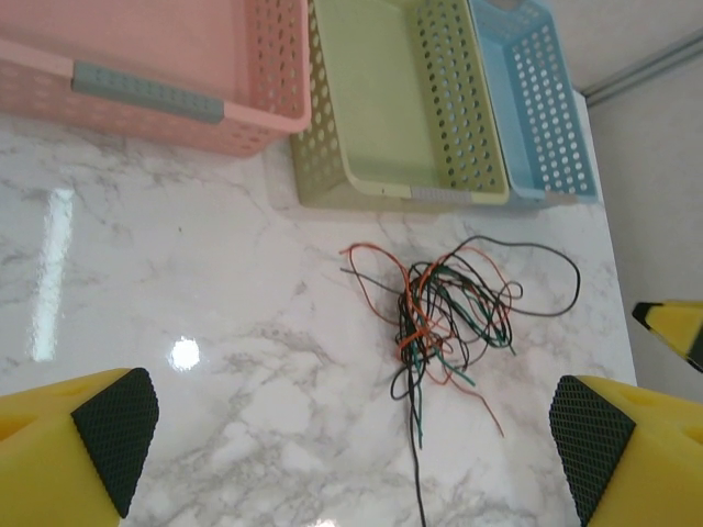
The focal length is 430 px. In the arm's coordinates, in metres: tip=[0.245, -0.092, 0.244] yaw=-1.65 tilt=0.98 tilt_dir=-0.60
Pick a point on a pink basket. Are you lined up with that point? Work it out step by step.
Pink basket: pixel (211, 74)
Going straight down, the gripper lands at: (138, 390)
Gap right in the picture ≈ 0.017 m
Gap up in the picture ≈ 0.252 m
Picture right, in the arm's axes = (cos(yaw), sin(yaw)) = (cos(-1.65), sin(-1.65)) = (-0.079, -0.997)
Picture up, in the arm's axes = (-sin(yaw), cos(yaw)) = (0.997, -0.079)
Move = gap right × picture right + gap up × picture up = 0.017 × (-0.079, -0.997) + 0.252 × (0.997, -0.079) = (0.250, -0.037) m
New position = tip + move = (0.245, -0.092) + (0.250, -0.037) = (0.495, -0.129) m
Length of the move = √(0.250² + (-0.037)²) = 0.253 m
Lined up (within 0.02 m)? 0.253 ≥ 0.02, so no
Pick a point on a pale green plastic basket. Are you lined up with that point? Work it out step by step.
Pale green plastic basket: pixel (401, 136)
Going straight down, the gripper lands at: (138, 390)
Gap right in the picture ≈ 0.229 m
Gap up in the picture ≈ 0.276 m
Picture right, in the arm's axes = (cos(yaw), sin(yaw)) = (cos(-1.65), sin(-1.65)) = (-0.079, -0.997)
Picture up, in the arm's axes = (-sin(yaw), cos(yaw)) = (0.997, -0.079)
Move = gap right × picture right + gap up × picture up = 0.229 × (-0.079, -0.997) + 0.276 × (0.997, -0.079) = (0.257, -0.250) m
New position = tip + move = (0.245, -0.092) + (0.257, -0.250) = (0.502, -0.342) m
Length of the move = √(0.257² + (-0.250)²) = 0.359 m
Lined up (within 0.02 m)? 0.359 ≥ 0.02, so no
